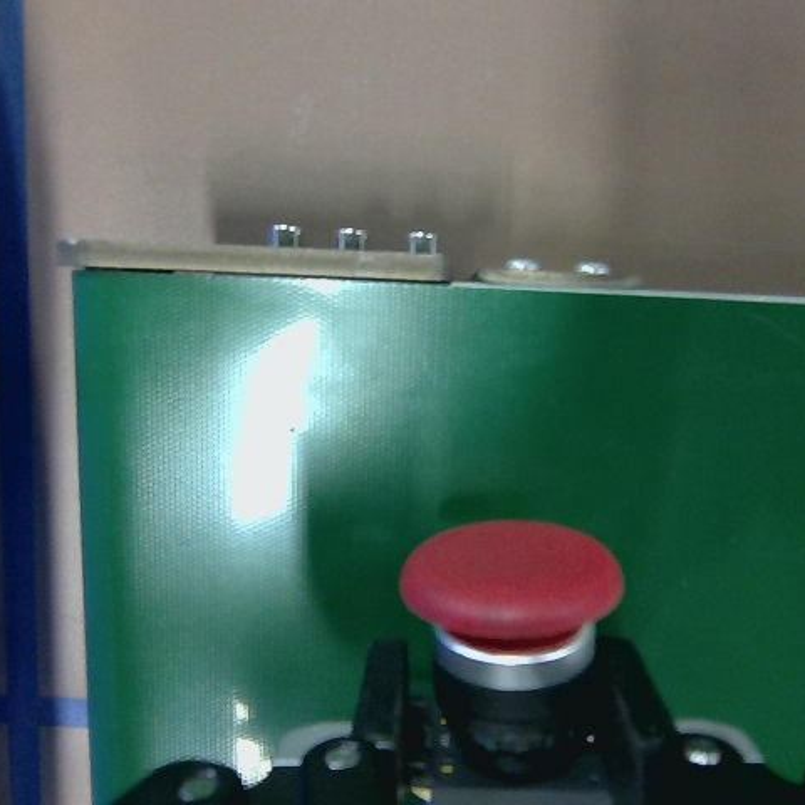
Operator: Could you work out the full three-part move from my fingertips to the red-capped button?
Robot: left: 0.1 inches, up: 1.1 inches and back: 0.8 inches
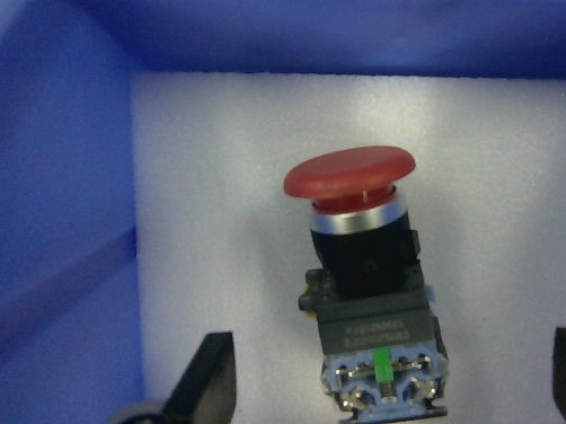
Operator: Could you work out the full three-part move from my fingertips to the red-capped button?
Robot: left: 0.5 inches, up: 2.0 inches and back: 0.5 inches
